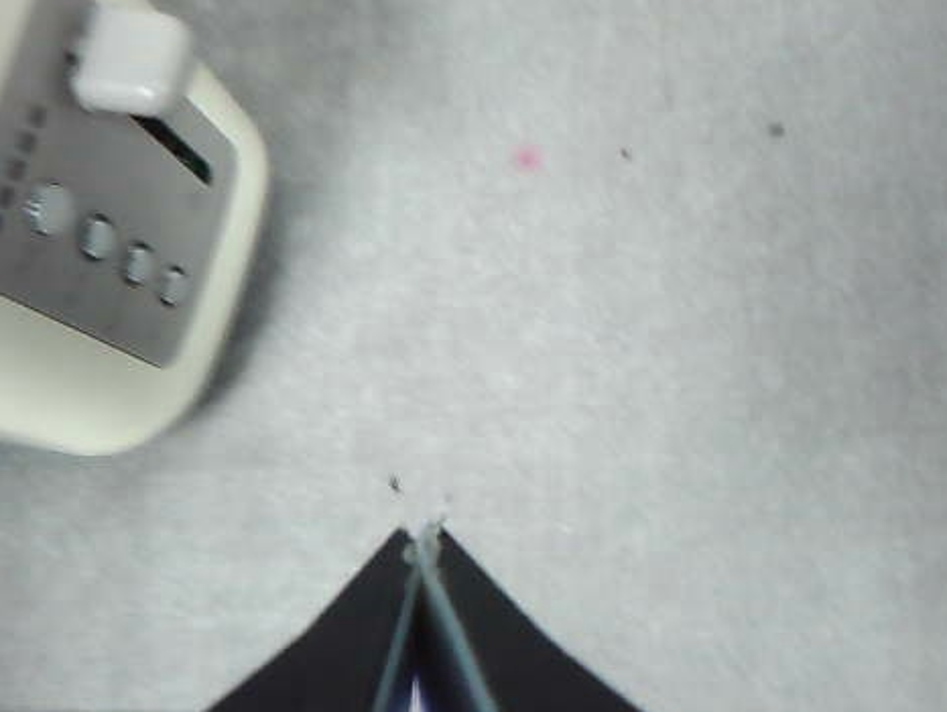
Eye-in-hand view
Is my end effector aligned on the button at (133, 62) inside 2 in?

nope

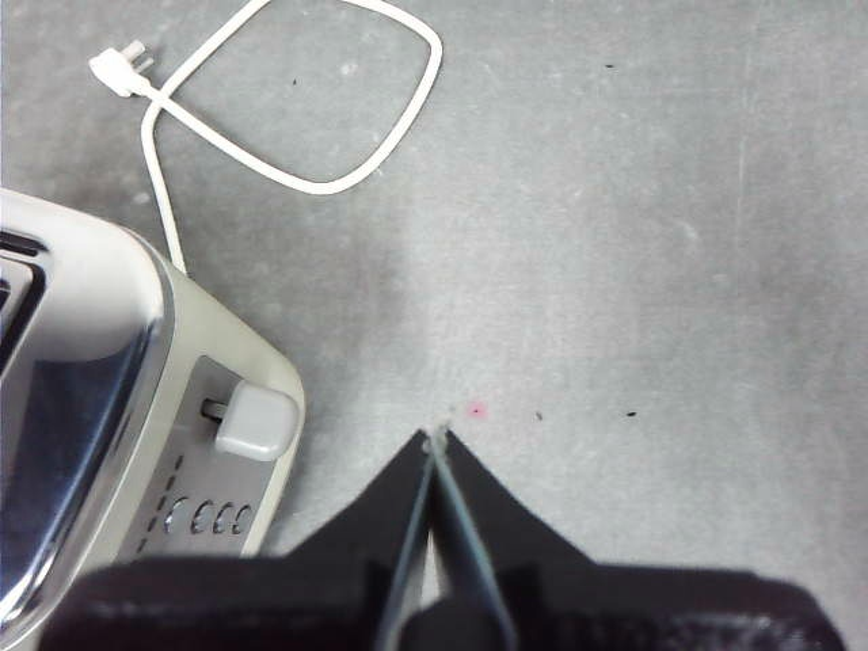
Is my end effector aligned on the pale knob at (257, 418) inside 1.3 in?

nope

